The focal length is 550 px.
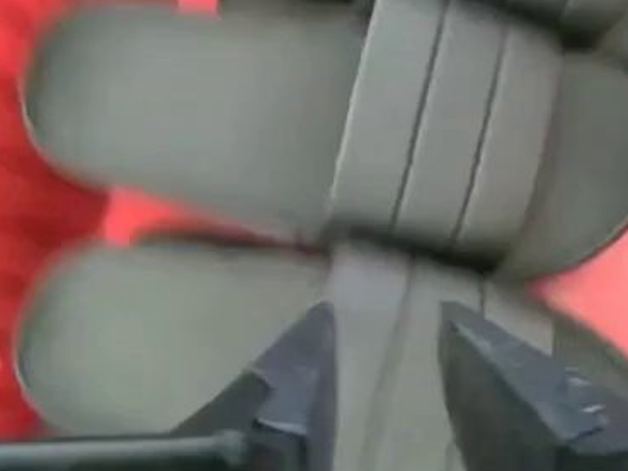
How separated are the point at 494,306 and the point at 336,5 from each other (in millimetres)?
155

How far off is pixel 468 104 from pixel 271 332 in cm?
11.0

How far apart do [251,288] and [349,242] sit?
0.163 feet

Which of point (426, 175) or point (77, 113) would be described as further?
point (77, 113)

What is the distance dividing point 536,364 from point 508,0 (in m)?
0.171

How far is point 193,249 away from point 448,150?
11.3cm

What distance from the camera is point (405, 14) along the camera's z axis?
17.9 cm

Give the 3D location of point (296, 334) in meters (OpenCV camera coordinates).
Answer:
(-0.003, 0.016, 0.089)

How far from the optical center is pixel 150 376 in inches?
8.38

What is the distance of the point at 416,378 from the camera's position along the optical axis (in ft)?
0.538

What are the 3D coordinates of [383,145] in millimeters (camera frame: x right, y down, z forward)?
(23, -29, 177)

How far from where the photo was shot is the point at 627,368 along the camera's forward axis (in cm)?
19.8

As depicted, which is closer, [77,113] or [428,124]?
[428,124]

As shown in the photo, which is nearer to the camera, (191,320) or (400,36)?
(400,36)

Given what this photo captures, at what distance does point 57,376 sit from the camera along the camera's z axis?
21.5 centimetres

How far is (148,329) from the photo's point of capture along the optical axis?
0.714 feet

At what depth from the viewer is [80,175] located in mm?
226

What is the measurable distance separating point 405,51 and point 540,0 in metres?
0.068

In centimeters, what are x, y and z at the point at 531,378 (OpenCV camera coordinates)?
(2.9, 1.9, 7.2)

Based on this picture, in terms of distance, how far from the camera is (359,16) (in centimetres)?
22.3

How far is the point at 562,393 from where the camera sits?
0.067m
